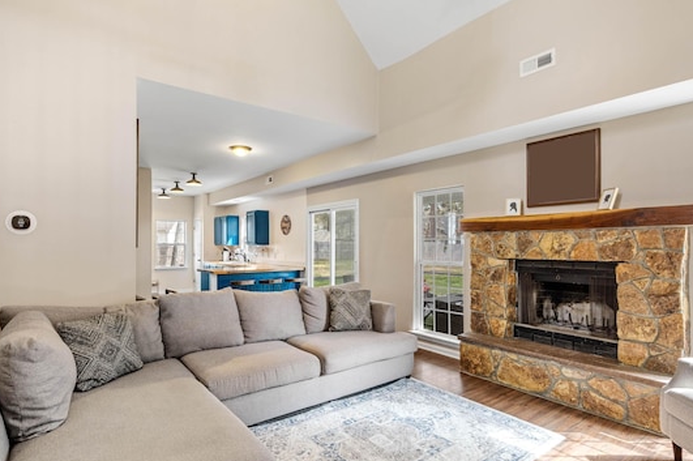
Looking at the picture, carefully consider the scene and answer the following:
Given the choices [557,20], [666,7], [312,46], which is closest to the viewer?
[666,7]

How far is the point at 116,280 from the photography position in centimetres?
317

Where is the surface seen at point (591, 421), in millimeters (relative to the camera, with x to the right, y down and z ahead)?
(1881, 1460, 2915)

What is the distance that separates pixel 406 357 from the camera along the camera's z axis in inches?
147

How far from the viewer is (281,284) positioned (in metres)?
7.02

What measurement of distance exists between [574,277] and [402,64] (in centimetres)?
295

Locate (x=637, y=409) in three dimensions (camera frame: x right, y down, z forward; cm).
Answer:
(213, 131, 278)

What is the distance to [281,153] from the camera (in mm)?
5738

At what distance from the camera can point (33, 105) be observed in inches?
113

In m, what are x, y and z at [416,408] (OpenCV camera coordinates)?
(0.57, 1.44, 3.11)

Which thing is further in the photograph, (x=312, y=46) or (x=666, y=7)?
(x=312, y=46)

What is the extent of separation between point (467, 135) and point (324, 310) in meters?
2.25

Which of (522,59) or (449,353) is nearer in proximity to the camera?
(522,59)

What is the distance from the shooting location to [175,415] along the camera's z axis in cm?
194

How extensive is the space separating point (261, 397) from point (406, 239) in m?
3.01

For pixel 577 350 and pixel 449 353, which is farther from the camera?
pixel 449 353

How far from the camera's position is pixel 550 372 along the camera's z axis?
10.7 ft

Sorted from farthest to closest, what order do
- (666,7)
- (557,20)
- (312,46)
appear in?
(312,46) → (557,20) → (666,7)

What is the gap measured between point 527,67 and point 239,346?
11.3ft

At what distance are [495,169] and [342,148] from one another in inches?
84.0

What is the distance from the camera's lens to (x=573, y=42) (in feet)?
10.1

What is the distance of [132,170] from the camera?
325 cm

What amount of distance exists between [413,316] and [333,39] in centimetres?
355
